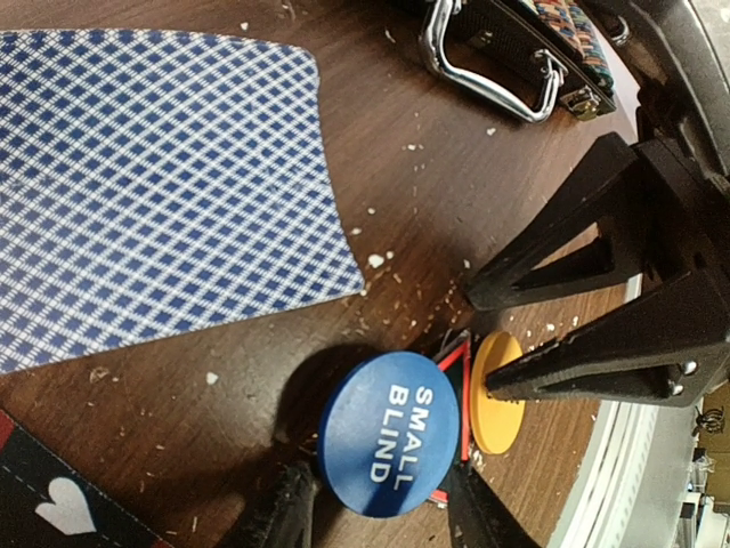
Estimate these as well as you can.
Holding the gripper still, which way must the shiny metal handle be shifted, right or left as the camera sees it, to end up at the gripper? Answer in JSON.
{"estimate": "left"}
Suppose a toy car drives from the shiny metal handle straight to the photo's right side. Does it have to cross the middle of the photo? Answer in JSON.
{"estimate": "no"}
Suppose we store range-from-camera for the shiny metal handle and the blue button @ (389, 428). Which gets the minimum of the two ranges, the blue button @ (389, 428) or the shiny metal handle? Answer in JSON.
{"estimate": "the blue button"}
